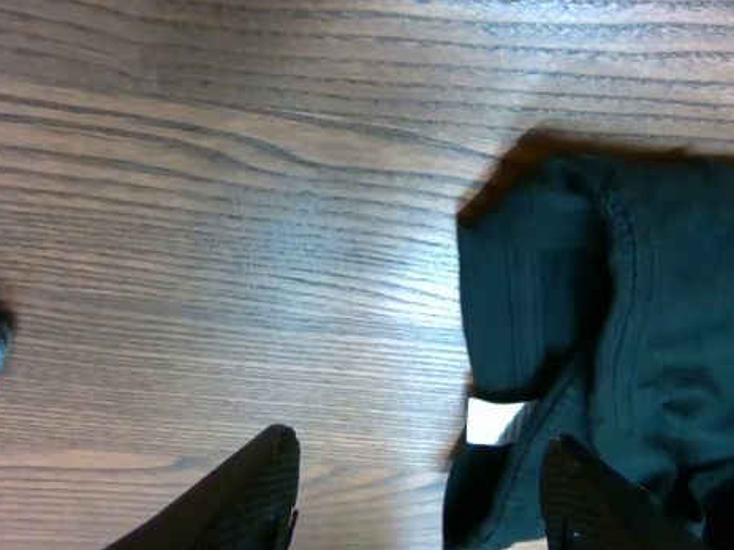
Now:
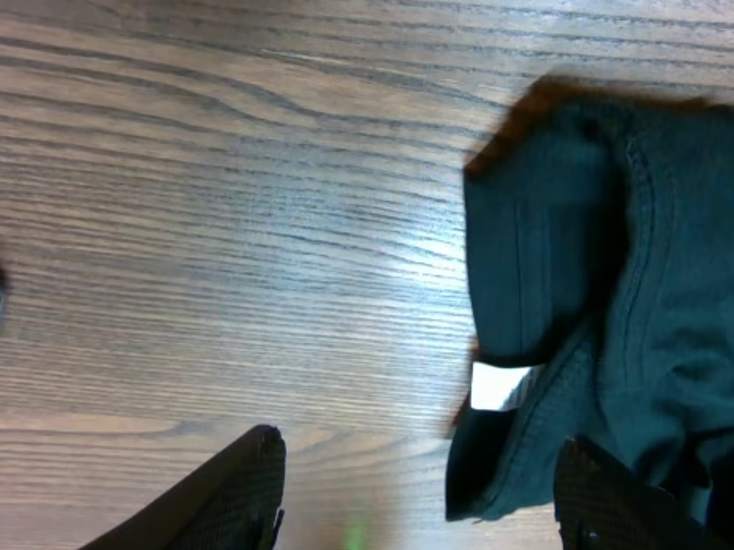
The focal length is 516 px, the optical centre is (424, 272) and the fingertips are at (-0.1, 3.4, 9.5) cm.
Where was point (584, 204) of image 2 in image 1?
[572, 249]
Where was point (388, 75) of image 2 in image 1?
[384, 129]
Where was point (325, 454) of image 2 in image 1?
[323, 488]
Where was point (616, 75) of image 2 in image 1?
[599, 127]
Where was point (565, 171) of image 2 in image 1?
[552, 219]
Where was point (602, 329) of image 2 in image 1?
[591, 367]
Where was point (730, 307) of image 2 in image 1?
[713, 346]
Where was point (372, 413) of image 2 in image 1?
[370, 447]
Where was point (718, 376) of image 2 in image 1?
[706, 412]
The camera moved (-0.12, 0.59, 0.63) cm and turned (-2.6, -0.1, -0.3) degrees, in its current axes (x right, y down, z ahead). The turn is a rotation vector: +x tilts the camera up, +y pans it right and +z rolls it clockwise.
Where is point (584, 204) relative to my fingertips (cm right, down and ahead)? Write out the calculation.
Same point in image 1: (572, 249)
Lens distortion: small
Without the rotation = (572, 249) rotated by (2.6, 0.1, 0.3) degrees = (574, 226)
Disparity in y = 226 − 204 = 22 px
Pixels from centre = 226 − 272 = -46 px
Depth = (focal length × move down − pixels from centre × move ahead) / disparity = (516 × 0.59 − (-46) × 0.63) / 22 = (304.44 − (-28.98)) / 22 = 333.42 / 22 = 15.2 cm
Right of the camera = (x − centre x) × depth / focal length = (584 − 424) × 15.2 / 516 = 4.7 cm
Down from the camera = (y − centre y) × depth / focal length = (204 − 272) × 15.2 / 516 = -2.0 cm
Offset = (right, down, depth) − fingertips = (4.7, -2.0, 15.2) − (-0.1, 3.4, 9.5) = (4.8, -5.4, 5.7) cm
If I closed now, would that point be between the fingertips? no
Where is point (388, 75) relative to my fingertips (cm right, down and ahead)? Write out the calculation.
Same point in image 1: (384, 129)
Lens distortion: small
Without the rotation = (384, 129) rotated by (2.6, 0.1, 0.3) degrees = (385, 103)
Disparity in y = 103 − 75 = 28 px
Pixels from centre = 103 − 272 = -169 px
Depth = (focal length × move down − pixels from centre × move ahead) / disparity = (516 × 0.59 − (-169) × 0.63) / 28 = (304.44 − (-106.47)) / 28 = 410.91 / 28 = 14.7 cm
Right of the camera = (x − centre x) × depth / focal length = (388 − 424) × 14.7 / 516 = -1.0 cm
Down from the camera = (y − centre y) × depth / focal length = (75 − 272) × 14.7 / 516 = -5.6 cm
Offset = (right, down, depth) − fingertips = (-1.0, -5.6, 14.7) − (-0.1, 3.4, 9.5) = (-0.9, -9.0, 5.2) cm
If I closed now, would that point be between the fingertips? no
